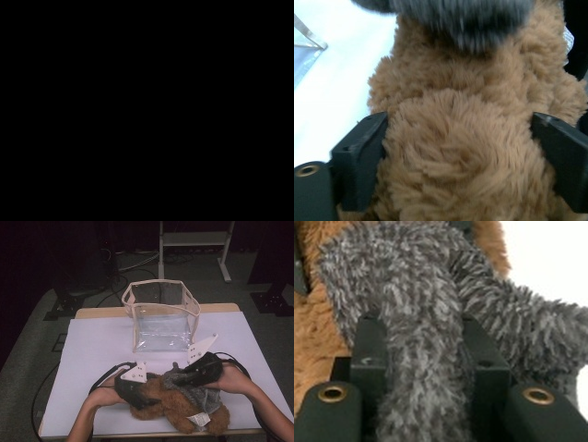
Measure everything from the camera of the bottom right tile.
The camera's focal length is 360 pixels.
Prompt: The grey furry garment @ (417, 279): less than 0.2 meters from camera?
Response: yes

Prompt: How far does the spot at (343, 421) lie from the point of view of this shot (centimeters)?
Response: Maybe 6.2 centimeters.

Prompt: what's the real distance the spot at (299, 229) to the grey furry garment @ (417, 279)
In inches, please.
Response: Best guess: 4.1 inches.

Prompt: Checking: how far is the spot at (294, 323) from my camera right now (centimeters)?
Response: It's roughly 15.2 centimeters from the lens.

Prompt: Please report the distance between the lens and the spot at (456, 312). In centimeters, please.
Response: It's 9.3 centimeters away.

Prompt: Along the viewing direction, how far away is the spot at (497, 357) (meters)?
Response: Roughly 0.081 meters.

